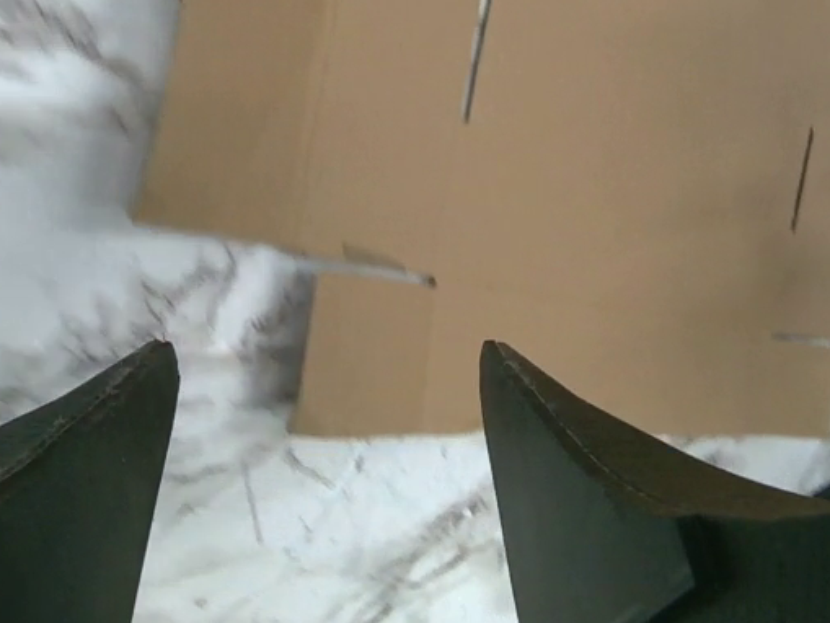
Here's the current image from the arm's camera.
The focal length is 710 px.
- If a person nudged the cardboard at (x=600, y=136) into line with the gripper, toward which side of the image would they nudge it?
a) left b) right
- a
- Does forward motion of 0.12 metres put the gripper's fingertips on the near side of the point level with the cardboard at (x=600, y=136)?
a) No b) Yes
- b
